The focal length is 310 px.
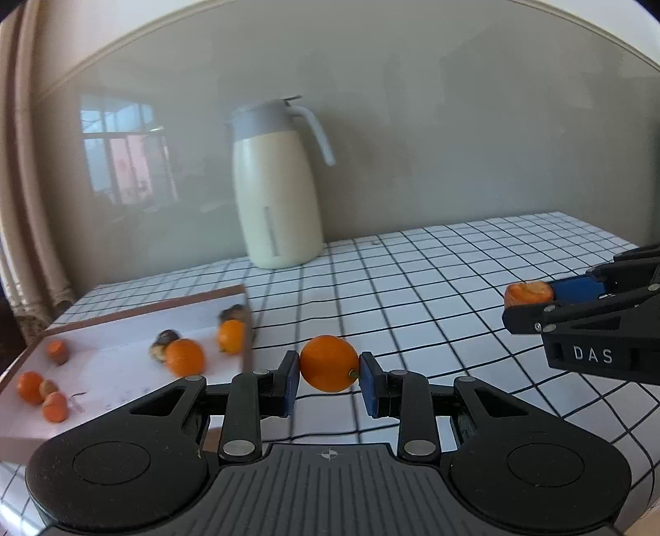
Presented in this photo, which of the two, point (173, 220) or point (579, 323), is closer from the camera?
point (579, 323)

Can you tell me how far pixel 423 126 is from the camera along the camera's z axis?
52.5 centimetres

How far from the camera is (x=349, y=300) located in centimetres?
37.2

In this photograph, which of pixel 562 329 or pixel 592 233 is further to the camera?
pixel 592 233

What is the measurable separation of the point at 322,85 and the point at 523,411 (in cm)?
58.8

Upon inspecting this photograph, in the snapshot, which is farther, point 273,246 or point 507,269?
point 273,246

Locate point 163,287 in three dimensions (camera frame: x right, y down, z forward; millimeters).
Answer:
(-304, 6, 508)

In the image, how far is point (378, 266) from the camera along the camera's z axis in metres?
0.447

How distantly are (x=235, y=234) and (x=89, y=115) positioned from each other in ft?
1.565

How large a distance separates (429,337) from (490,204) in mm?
462

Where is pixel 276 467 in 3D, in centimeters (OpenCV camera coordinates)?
(-1.1, 3.7, 5.5)

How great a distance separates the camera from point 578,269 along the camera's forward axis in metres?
0.334

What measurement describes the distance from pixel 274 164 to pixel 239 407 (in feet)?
1.379

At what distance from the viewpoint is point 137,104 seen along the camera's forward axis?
46.9 centimetres

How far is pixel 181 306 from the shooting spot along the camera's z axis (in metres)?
0.335

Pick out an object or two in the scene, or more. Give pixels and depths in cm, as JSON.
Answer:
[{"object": "brown box", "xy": [124, 313], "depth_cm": 32.2}]

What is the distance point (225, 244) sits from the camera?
59.9 cm

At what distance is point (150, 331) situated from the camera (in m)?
0.334
